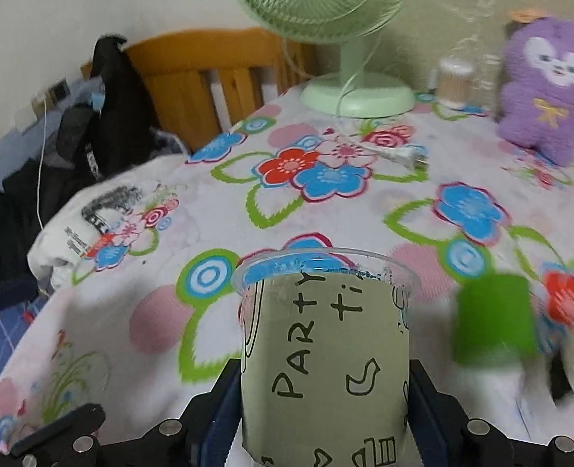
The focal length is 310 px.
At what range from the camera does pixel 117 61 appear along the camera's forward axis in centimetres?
65.7

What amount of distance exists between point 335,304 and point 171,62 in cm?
80.9

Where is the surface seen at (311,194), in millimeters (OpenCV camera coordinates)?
(22, -36, 287)

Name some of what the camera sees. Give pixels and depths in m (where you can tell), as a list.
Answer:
- green cup (494,325): 0.130 m
- clear plastic cup (327,371)

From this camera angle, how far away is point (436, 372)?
158 mm

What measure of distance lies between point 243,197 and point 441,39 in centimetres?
39.9

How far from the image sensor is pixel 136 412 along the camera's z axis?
0.167 meters

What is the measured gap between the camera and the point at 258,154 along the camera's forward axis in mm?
354

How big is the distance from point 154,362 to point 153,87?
0.832 meters

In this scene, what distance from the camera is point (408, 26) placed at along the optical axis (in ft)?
1.301

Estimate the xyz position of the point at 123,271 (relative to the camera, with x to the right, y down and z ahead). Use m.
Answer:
(-0.153, 0.029, 0.260)

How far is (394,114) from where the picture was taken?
388 mm

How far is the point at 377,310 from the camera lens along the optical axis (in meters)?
0.089

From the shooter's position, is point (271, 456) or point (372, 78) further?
point (372, 78)

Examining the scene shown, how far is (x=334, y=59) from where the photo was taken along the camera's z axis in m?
0.506

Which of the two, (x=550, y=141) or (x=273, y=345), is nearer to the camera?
(x=273, y=345)

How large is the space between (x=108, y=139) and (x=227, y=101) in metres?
0.340

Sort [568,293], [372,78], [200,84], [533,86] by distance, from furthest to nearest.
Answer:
[200,84]
[372,78]
[533,86]
[568,293]
